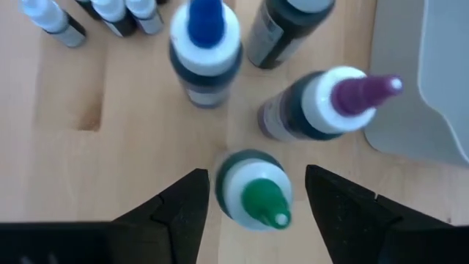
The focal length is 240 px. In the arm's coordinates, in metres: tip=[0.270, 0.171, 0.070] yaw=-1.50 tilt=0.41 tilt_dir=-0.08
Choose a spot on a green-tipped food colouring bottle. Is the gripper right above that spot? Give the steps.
Green-tipped food colouring bottle: pixel (255, 192)
Going straight down, the gripper lands at: (258, 174)
Offset right in the picture ≈ -0.005 m
Offset up in the picture ≈ -0.004 m
Picture right, in the arm's axes = (cos(yaw), sin(yaw)) = (cos(-1.50), sin(-1.50)) = (0.071, -0.997)
Picture up, in the arm's axes = (-sin(yaw), cos(yaw)) = (0.997, 0.071)
Move = offset right · picture right + offset up · picture up = -0.005 · (0.071, -0.997) + (-0.004) · (0.997, 0.071) = (-0.004, 0.005) m
Goal = tip + move = (0.270, 0.171) + (-0.004, 0.005) = (0.266, 0.176) m
Length of the move = √((-0.004)² + 0.005²) = 0.006 m
Lined up (within 0.02 m)? 0.006 < 0.02, so yes
